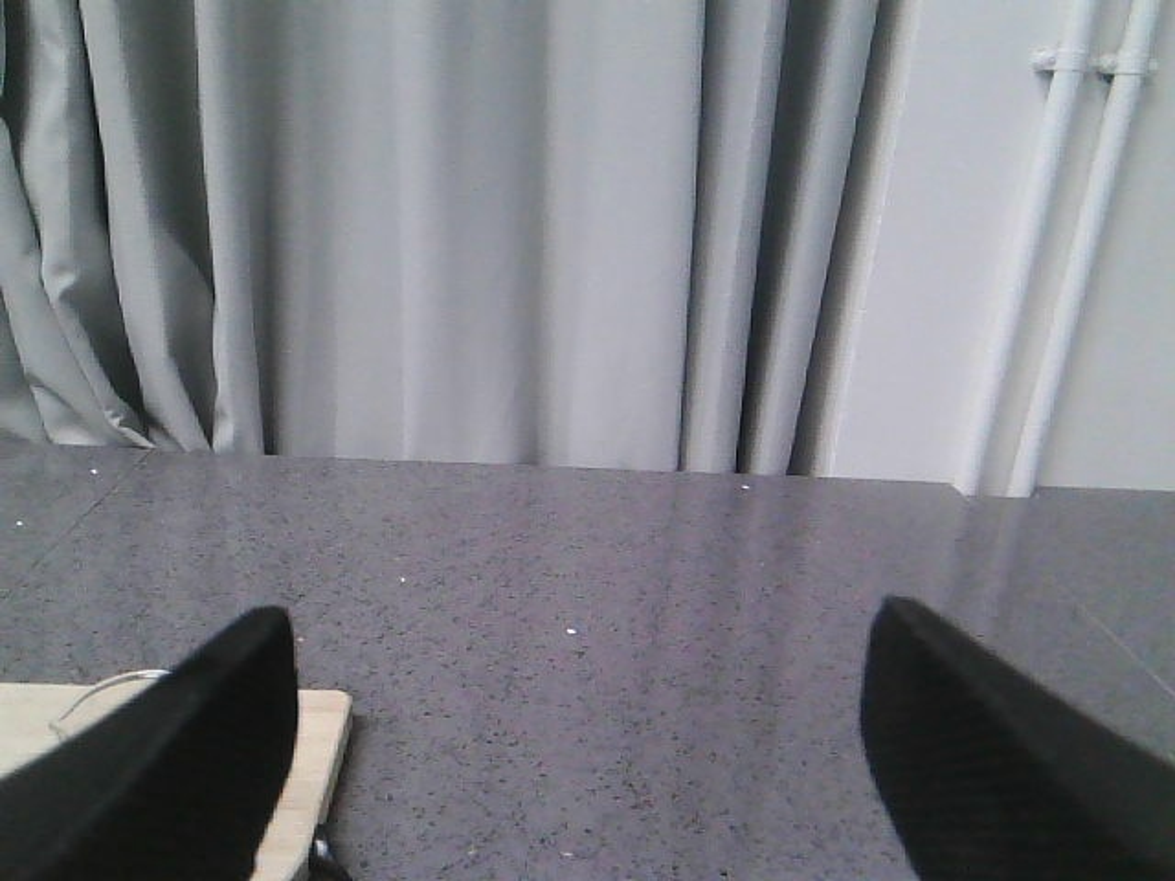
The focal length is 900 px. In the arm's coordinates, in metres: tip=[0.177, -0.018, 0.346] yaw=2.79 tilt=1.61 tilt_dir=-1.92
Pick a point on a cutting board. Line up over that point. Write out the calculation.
Cutting board: pixel (30, 707)
Going straight down, the gripper lands: below the picture
Error right in the picture: about -0.251 m
Error up in the picture: about 0.253 m
Picture right, in the arm's axes = (cos(yaw), sin(yaw)) = (cos(2.79), sin(2.79)) = (-0.939, 0.344)
Picture up, in the arm's axes = (-sin(yaw), cos(yaw)) = (-0.344, -0.939)
Move = error right * picture right + error up * picture up = -0.251 * (-0.939, 0.344) + 0.253 * (-0.344, -0.939) = (0.149, -0.324) m
New position = tip + move = (0.177, -0.018) + (0.149, -0.324) = (0.326, -0.342) m
Distance to move = sqrt(0.149^2 + (-0.324)^2) = 0.357 m
Already lined up (within 0.02 m)? 0.357 >= 0.02, so no
